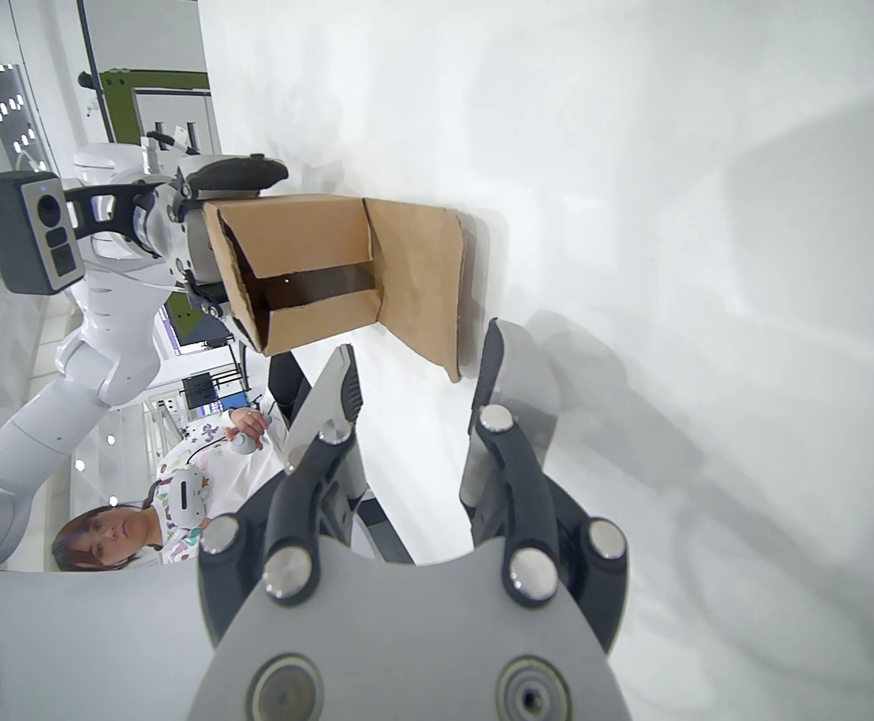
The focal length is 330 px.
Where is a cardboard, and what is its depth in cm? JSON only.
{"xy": [308, 269], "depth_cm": 17.9}
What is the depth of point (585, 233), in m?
0.091
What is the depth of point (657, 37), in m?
0.063
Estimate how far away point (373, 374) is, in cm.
27.0
